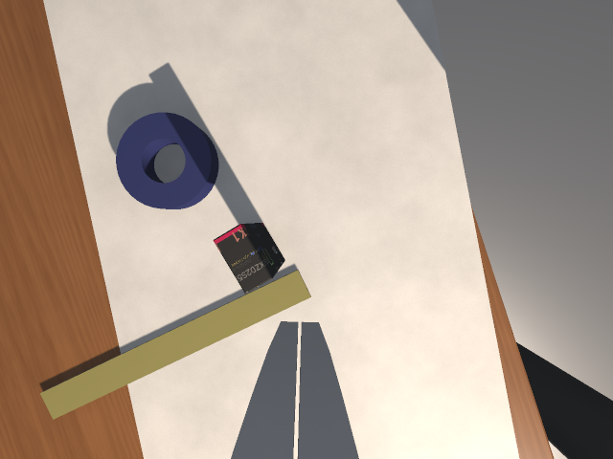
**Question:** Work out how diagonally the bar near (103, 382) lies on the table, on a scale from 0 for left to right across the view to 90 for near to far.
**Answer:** 26°

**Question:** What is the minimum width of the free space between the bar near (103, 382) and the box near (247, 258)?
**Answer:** 9mm

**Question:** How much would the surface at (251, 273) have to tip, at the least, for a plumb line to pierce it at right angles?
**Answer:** 0°

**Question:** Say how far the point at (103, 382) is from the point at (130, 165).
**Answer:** 171mm

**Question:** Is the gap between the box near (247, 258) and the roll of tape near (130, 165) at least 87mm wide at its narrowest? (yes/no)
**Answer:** no

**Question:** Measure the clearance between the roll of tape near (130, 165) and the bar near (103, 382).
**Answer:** 80mm

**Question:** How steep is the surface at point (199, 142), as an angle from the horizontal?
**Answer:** 1°

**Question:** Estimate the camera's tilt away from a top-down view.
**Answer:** 2°

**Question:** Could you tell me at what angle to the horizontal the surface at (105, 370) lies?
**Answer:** 0°

